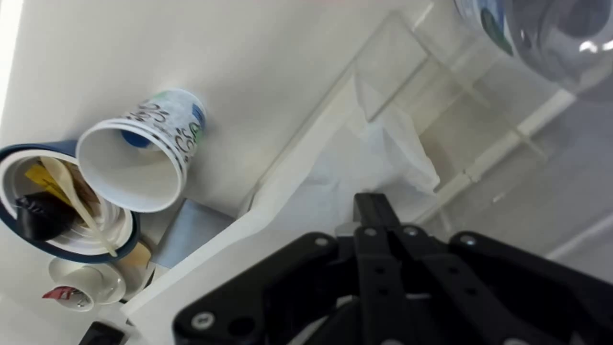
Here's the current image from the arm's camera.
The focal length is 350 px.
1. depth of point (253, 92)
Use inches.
~14.9 in
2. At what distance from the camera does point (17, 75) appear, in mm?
~390 mm
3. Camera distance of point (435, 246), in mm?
~120 mm
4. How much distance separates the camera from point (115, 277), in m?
~0.549 m
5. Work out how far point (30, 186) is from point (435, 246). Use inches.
~18.8 in
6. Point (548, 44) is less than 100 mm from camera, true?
no
